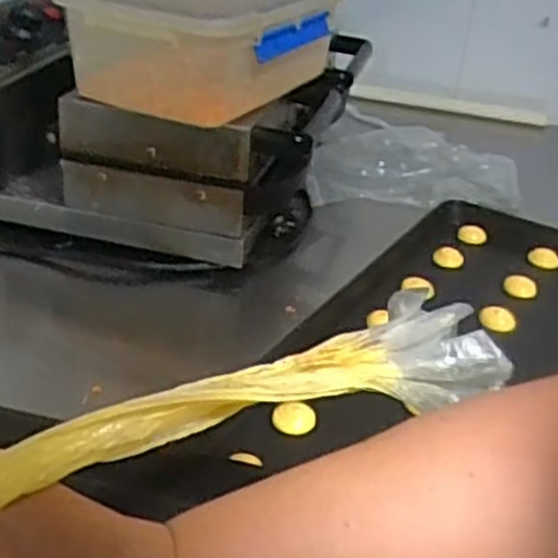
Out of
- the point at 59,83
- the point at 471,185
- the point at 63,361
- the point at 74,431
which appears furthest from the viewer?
the point at 471,185

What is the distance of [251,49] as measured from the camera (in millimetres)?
775

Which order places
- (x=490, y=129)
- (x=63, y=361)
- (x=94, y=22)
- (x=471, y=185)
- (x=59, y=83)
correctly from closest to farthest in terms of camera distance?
(x=94, y=22) → (x=59, y=83) → (x=63, y=361) → (x=471, y=185) → (x=490, y=129)

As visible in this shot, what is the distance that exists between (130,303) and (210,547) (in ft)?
2.031

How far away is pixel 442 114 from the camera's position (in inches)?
58.44

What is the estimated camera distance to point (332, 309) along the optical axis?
2.695 ft

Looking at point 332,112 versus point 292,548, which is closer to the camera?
point 292,548

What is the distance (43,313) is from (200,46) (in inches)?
15.06

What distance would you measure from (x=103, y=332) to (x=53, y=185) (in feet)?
0.582

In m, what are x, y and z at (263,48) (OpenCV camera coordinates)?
(-0.015, -0.232, 0.790)

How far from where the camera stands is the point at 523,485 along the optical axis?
1.001 ft

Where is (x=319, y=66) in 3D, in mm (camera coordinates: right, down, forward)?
(48, -251, 931)

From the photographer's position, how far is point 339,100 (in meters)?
1.016

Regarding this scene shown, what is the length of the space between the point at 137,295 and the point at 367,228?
1.095ft

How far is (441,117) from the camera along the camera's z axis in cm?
149.6

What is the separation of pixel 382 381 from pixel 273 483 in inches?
2.76

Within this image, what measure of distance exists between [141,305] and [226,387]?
0.596 meters

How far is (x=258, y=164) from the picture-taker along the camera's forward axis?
2.731ft

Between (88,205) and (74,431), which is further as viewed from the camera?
(88,205)

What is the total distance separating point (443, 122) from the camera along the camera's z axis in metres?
1.503

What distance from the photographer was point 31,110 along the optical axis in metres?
0.885

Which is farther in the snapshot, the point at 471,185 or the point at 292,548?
the point at 471,185

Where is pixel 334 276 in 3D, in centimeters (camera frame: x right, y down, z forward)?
(7.7, -0.3, 110.9)
